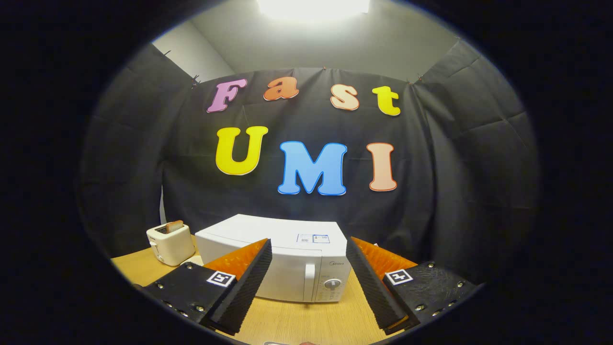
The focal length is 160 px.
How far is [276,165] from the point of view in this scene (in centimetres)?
78.9

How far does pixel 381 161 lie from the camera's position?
0.782m

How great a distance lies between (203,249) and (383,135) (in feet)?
3.275

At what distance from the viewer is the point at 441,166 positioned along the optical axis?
602mm

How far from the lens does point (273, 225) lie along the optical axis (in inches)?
17.74

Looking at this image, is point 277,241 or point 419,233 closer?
point 277,241

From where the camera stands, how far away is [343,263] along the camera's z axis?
0.281 meters

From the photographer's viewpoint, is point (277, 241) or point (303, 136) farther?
point (303, 136)

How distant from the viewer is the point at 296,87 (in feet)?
2.821

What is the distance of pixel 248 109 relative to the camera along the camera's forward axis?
33.09 inches

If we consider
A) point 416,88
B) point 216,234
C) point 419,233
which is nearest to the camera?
point 216,234

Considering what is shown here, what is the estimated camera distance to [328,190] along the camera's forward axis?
0.772 meters

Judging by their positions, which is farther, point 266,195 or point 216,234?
point 266,195

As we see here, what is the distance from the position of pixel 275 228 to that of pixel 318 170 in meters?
0.443

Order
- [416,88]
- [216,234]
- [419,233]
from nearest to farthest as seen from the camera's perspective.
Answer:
[216,234] → [419,233] → [416,88]

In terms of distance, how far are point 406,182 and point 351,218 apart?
15.05 inches

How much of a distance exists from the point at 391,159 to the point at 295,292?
2.691 ft

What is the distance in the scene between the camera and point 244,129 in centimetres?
81.9

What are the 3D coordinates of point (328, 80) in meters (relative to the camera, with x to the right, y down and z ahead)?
(0.122, -0.771, 0.874)

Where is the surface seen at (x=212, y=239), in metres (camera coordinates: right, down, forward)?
(-0.223, 0.160, 0.282)

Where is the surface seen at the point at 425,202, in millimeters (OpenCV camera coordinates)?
(599, 145, 649)

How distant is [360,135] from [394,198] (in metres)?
0.434

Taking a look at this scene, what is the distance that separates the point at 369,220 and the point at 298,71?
1216mm
